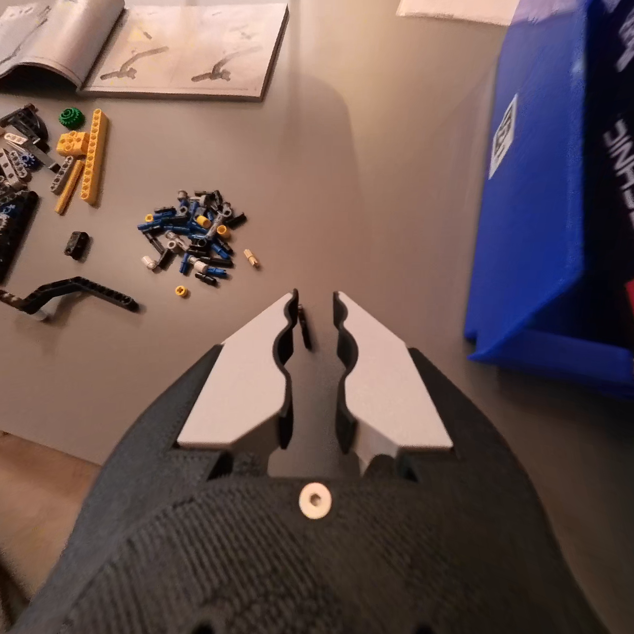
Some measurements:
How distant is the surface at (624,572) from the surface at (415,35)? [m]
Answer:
0.413
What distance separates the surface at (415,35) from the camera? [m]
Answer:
0.248
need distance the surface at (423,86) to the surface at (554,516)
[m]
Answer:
0.322
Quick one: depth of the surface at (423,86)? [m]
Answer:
0.231
